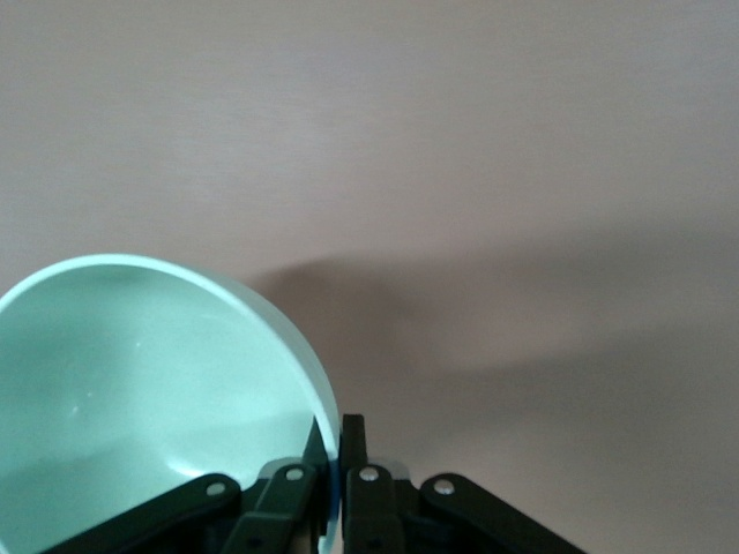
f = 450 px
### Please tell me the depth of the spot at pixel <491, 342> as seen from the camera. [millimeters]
233 millimeters.

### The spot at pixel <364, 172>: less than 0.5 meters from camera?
Yes.

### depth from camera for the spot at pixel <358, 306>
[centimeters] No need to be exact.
Around 24 centimeters.

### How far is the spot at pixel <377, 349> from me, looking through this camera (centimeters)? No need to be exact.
Depth: 24 centimeters.

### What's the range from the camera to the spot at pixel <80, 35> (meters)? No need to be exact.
It's about 0.23 meters away.

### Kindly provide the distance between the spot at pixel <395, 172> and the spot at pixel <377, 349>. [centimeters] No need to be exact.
Estimated: 9 centimeters.

